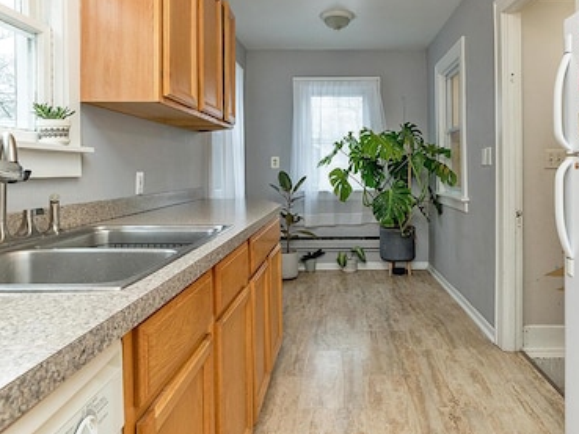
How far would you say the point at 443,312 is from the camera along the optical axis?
3.42 metres

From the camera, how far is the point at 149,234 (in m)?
1.71

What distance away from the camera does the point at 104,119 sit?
78.3 inches

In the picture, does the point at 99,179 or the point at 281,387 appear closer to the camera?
the point at 99,179

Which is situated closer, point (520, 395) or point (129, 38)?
point (129, 38)

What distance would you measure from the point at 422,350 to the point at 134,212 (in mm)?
1815

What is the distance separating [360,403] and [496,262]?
124cm

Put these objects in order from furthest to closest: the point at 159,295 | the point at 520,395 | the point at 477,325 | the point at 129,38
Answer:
1. the point at 477,325
2. the point at 520,395
3. the point at 129,38
4. the point at 159,295

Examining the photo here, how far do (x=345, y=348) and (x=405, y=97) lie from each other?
3.05 meters

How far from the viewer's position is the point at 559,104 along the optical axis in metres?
1.42

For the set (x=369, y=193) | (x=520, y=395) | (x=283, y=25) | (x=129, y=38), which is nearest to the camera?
(x=129, y=38)

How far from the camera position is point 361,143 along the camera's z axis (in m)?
4.18

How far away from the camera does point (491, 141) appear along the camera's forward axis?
2.79 m

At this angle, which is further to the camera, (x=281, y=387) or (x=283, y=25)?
(x=283, y=25)

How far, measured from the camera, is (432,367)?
8.20ft

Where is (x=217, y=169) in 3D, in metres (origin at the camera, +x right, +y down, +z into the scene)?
(-0.60, -0.41, 3.86)

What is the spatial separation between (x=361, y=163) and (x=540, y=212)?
6.22ft

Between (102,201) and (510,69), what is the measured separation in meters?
2.30

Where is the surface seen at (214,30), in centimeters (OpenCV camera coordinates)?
(-42, -105, 249)

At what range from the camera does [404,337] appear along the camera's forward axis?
2934 millimetres

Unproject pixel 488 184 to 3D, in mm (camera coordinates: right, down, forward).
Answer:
(1320, -221, 2881)

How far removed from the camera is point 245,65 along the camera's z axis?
15.7 feet

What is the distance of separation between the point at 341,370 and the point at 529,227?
4.68 feet
